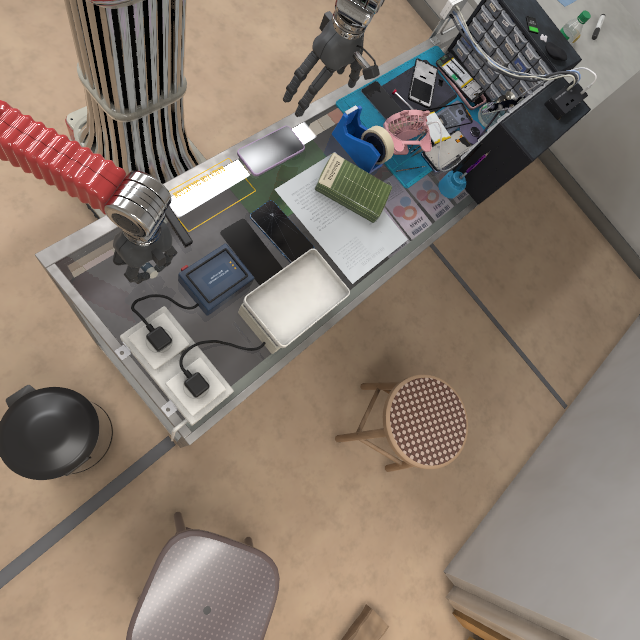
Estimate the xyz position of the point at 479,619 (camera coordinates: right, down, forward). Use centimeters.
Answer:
(57.5, 108.0, 166.6)

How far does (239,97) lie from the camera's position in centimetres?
216.5

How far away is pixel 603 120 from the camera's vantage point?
7.586ft

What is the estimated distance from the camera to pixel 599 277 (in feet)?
8.404

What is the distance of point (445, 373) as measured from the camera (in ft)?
6.916

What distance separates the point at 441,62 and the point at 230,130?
1.061 meters

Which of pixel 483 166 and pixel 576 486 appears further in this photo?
pixel 576 486

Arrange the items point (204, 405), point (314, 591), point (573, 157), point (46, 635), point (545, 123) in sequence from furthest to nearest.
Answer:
point (573, 157) → point (314, 591) → point (46, 635) → point (545, 123) → point (204, 405)

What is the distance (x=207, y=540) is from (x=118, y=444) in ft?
1.966

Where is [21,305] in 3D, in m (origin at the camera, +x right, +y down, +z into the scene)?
(-1.071, -0.052, 1.658)

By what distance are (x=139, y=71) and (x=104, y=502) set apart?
1.343 m

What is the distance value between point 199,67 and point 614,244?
241.0cm

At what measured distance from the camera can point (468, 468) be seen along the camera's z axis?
2.018 metres

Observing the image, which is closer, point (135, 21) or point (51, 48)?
point (135, 21)

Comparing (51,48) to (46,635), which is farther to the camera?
(51,48)

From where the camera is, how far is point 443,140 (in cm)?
130.2

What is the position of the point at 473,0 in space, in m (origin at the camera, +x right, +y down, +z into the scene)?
(0.489, -1.019, 1.474)

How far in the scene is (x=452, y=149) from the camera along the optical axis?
1.309 metres

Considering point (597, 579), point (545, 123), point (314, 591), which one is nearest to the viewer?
point (545, 123)

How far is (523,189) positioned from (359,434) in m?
1.742

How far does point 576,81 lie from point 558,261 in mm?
1520

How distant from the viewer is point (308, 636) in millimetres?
1656

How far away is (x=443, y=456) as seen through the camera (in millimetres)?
1516
